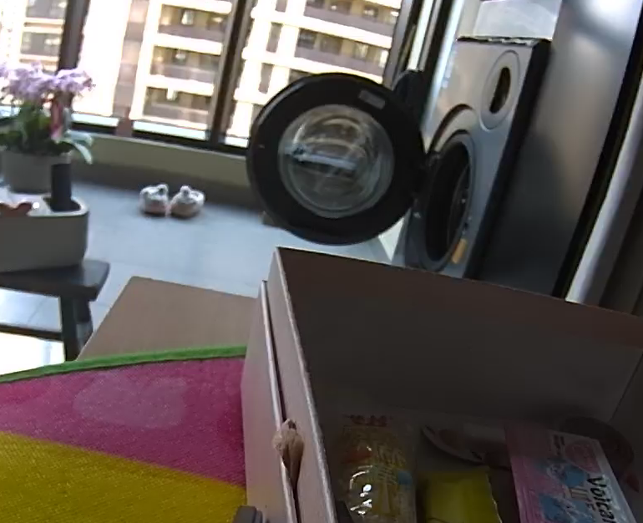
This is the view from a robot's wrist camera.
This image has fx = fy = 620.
The spot at pixel (592, 60) from the spot at pixel (134, 31), distance (inches)? 79.2
Need depth of the spot at pixel (317, 350) from the camera. In inches, please. 9.8
What is the depth value of the spot at pixel (134, 31) (inches)? 95.9
From the camera's point of view, is the spot at pixel (533, 422) or the spot at pixel (265, 31) farther away? spot at pixel (265, 31)
